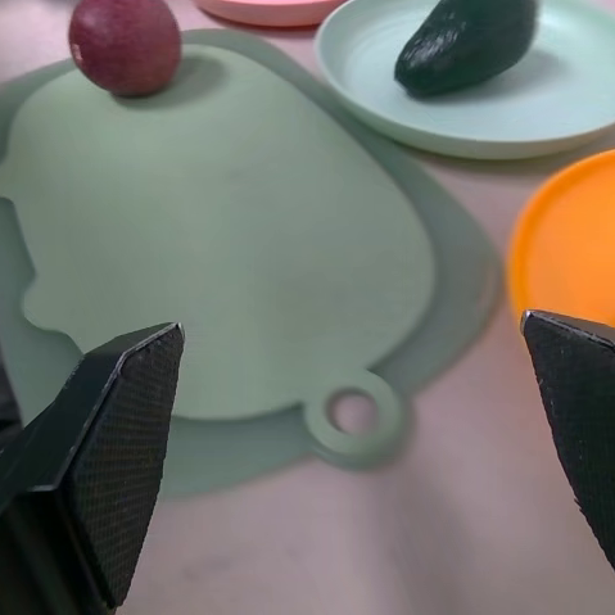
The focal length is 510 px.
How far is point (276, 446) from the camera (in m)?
0.175
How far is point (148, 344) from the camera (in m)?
0.084
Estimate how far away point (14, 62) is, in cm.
35.2
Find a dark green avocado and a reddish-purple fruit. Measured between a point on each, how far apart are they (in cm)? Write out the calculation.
Dark green avocado: at (470, 40), depth ~ 27.0 cm
Reddish-purple fruit: at (125, 40), depth ~ 27.4 cm
Offset across the image ~ 18.7 cm
Depth offset = 27.4 - 27.0 = 0.4 cm
Straight-line distance = sqrt(offset across the image**2 + depth offset**2) = sqrt(18.7**2 + 0.4**2) = 18.7 cm
